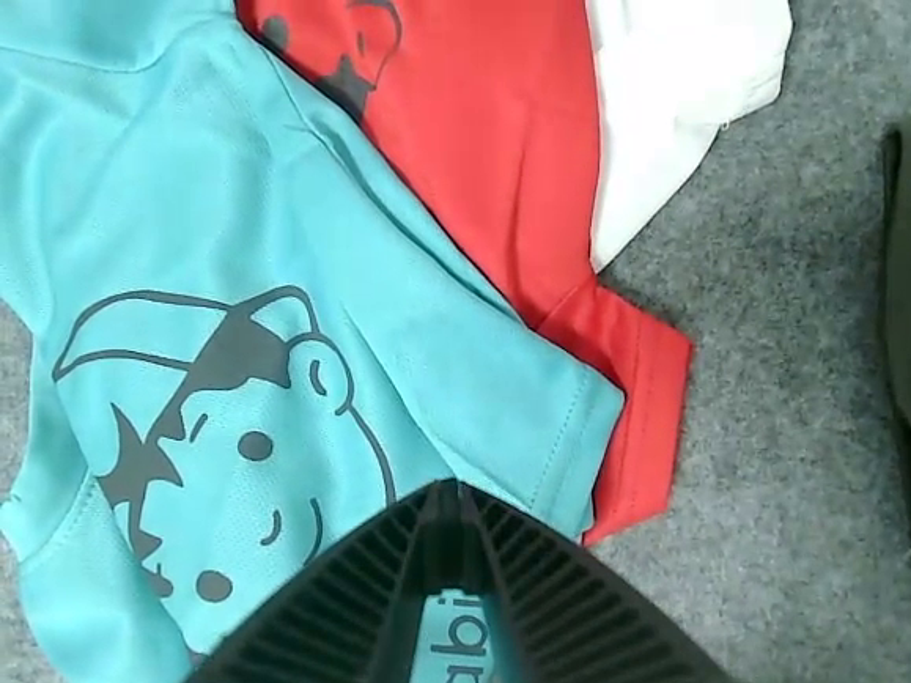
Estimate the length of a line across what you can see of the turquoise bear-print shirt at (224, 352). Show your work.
Real span ~ 17.7 cm
Opposite edges: (33, 352), (564, 352)
Span in pixels = 564 - 33 = 531 px
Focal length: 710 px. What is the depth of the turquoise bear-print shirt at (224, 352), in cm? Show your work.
Depth = focal length * real span / span in pixels = 710 * 17.7 / 531 = 23.7 cm
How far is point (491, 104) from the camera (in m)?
0.201
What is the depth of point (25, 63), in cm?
22.7
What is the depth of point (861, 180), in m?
0.234
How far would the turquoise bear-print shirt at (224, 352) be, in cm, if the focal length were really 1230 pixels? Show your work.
Depth = focal length * real span / span in pixels = 1230 * 17.7 / 531 = 41.0 cm
